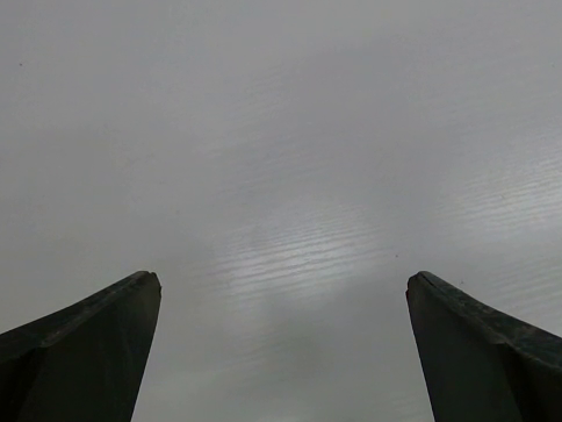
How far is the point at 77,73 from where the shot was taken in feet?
0.966

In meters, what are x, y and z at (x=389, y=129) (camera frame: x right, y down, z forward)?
(0.063, -0.047, 0.262)

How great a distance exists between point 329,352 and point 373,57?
0.566 ft

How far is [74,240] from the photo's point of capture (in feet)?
0.910

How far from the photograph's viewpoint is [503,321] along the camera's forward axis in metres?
0.095

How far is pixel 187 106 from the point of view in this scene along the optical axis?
28.1 centimetres

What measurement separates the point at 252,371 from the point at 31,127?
0.204 m

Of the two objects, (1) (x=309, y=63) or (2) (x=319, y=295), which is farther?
(1) (x=309, y=63)

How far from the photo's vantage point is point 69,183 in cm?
28.4

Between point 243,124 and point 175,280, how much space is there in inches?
3.93

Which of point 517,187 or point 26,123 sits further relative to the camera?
point 26,123

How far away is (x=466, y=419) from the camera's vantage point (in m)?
0.098

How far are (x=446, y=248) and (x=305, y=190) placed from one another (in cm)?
8.5

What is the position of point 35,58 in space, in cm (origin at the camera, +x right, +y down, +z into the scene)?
(-15.8, -9.7, 30.0)

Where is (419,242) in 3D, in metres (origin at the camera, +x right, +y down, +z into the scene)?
(0.077, 0.018, 0.249)

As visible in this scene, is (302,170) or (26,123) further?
(26,123)

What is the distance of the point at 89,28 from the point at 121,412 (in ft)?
0.848

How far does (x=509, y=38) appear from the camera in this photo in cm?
26.0

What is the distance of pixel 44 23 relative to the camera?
0.303 m

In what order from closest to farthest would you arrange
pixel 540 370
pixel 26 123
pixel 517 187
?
pixel 540 370
pixel 517 187
pixel 26 123

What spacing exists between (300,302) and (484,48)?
7.15 inches

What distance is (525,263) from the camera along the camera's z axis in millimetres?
240

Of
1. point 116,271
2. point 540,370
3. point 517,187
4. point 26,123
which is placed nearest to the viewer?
point 540,370
